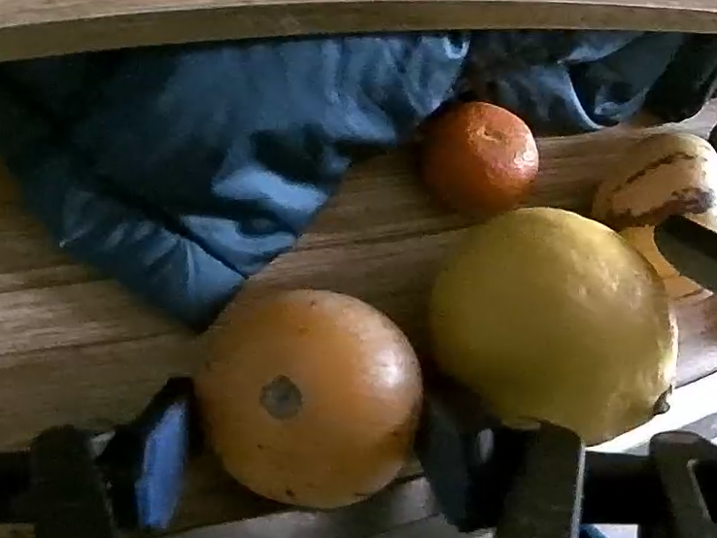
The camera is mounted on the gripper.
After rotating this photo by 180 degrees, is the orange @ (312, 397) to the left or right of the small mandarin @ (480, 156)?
right
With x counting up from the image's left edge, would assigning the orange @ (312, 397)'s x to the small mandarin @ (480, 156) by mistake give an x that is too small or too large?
too small
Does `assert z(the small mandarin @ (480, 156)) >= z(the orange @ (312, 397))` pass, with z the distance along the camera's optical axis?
yes
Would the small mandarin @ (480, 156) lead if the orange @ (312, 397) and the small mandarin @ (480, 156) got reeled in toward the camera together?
no
